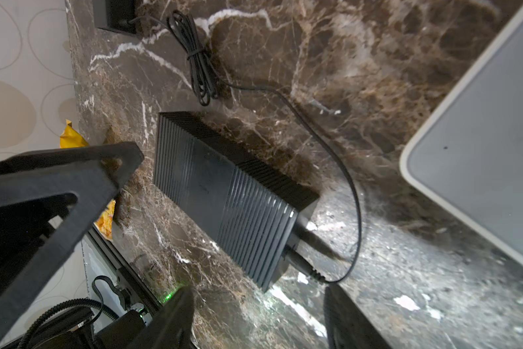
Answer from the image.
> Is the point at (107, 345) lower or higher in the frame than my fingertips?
lower
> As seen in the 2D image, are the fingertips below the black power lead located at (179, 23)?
yep
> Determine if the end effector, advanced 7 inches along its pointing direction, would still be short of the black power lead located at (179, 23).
nope
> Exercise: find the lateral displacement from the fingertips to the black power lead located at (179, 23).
left 6 centimetres
